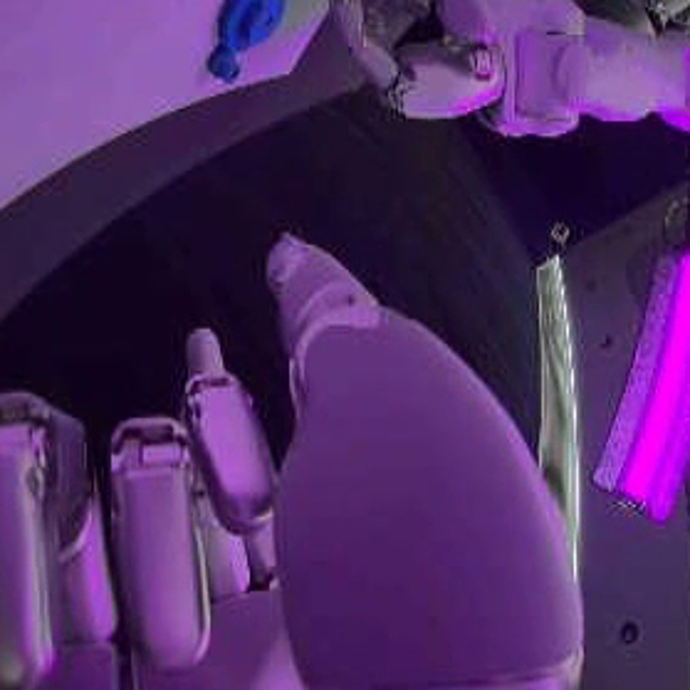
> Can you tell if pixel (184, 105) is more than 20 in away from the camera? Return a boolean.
False
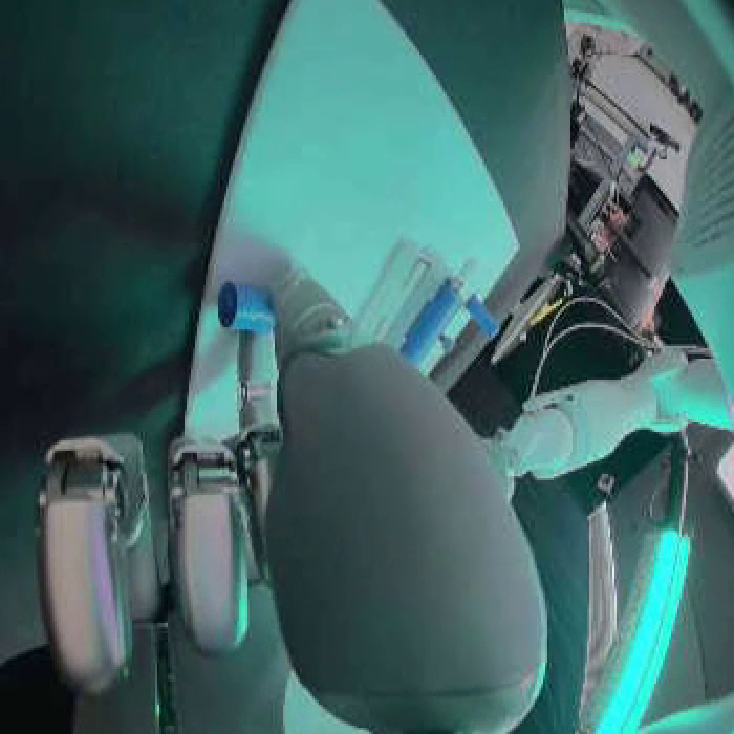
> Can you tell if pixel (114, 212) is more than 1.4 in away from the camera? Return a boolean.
True
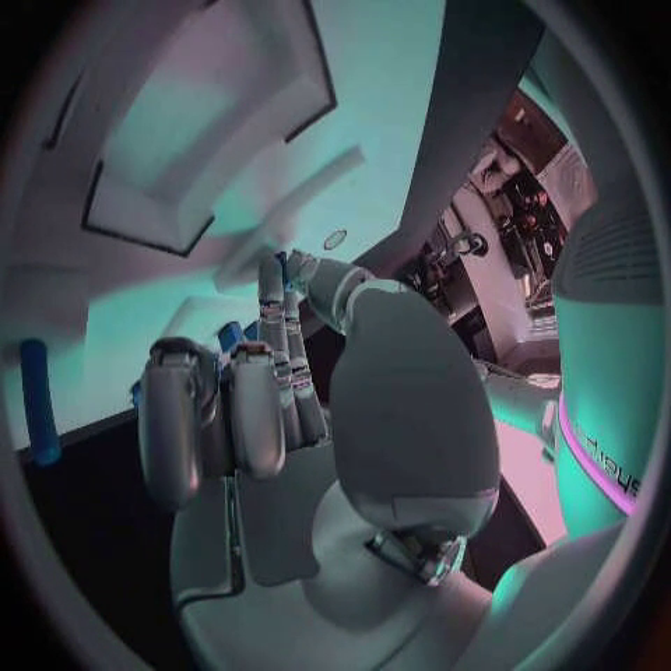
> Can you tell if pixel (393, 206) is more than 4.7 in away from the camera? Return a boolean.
True
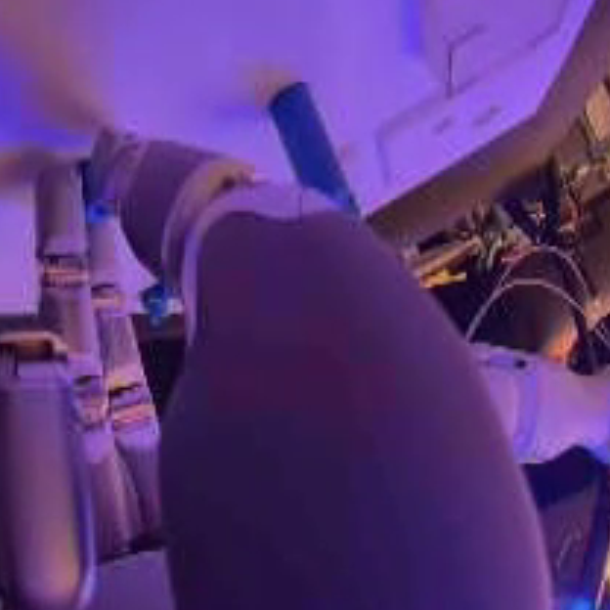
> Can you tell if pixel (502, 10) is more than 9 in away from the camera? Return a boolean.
False
